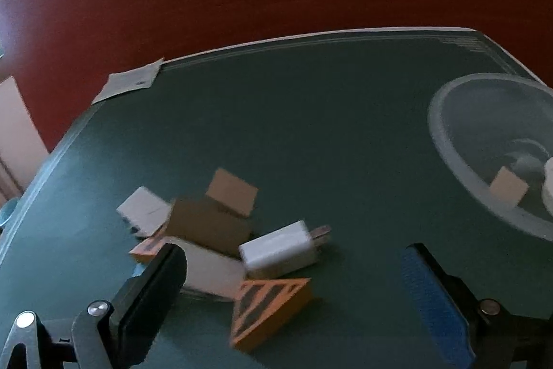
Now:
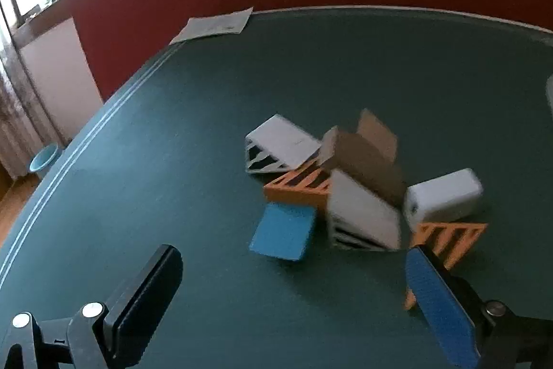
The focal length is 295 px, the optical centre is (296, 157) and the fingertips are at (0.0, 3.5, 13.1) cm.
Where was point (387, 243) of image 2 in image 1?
[227, 295]
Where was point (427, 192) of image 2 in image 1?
[254, 250]
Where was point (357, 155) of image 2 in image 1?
[190, 222]
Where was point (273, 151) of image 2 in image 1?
[135, 221]
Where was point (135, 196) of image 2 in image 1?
[57, 258]
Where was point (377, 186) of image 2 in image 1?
[218, 245]
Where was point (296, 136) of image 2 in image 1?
[153, 206]
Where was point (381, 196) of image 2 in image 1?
[225, 253]
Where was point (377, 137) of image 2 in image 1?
[231, 193]
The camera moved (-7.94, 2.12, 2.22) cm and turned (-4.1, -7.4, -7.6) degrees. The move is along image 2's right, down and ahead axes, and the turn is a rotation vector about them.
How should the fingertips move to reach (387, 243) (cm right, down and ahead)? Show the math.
In image 1: (227, 295)
Lens distortion: too large to triangulate
Depth ≈ 15.0 cm
Right of the camera ≈ 5.0 cm
Down from the camera ≈ 4.7 cm
Offset = (right, down, depth) - fingertips = (5.0, 4.7, 15.0) - (0.0, 3.5, 13.1) = (5.0, 1.2, 1.9) cm
Between the fingers? no
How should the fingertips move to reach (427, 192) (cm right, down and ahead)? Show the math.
In image 1: (254, 250)
Lens distortion: too large to triangulate
Depth ≈ 14.4 cm
Right of the camera ≈ 7.0 cm
Down from the camera ≈ 1.8 cm
Offset = (right, down, depth) - fingertips = (7.0, 1.8, 14.4) - (0.0, 3.5, 13.1) = (7.0, -1.7, 1.3) cm
Between the fingers? no
